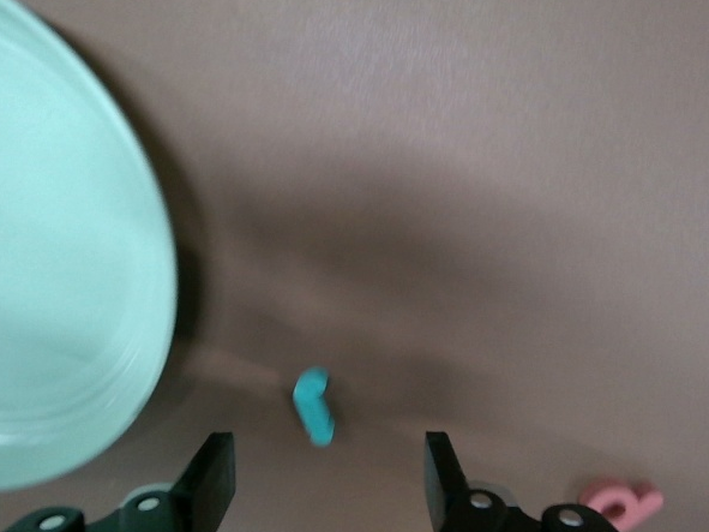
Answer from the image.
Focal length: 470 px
<question>Let me know the depth of the green plate at 55,284. (in millimetres) Just the number.</question>
<answer>187</answer>
<question>Does pixel 214,410 appear closer to the camera than pixel 551,163 in this picture? Reply YES or NO.</question>
<answer>NO</answer>
<question>Please determine how far apart the green plate at 55,284 and pixel 124,484 are. (in millimetres) Just the number.</question>
<answer>104</answer>
<question>From the camera's point of view, is pixel 124,484 or pixel 306,143 farther away?</question>
<answer>pixel 124,484</answer>
<question>How far apart, point to point, are pixel 28,186 and pixel 306,143? (in millimetres) Just the number.</question>
<answer>107</answer>
<question>What depth would a depth sensor at the camera report for pixel 522,441? (in millimetres) Just the number.</question>
<answer>205</answer>
<question>How far from the camera would you say pixel 12,245 is? (in millimetres) Just the number.</question>
<answer>183</answer>
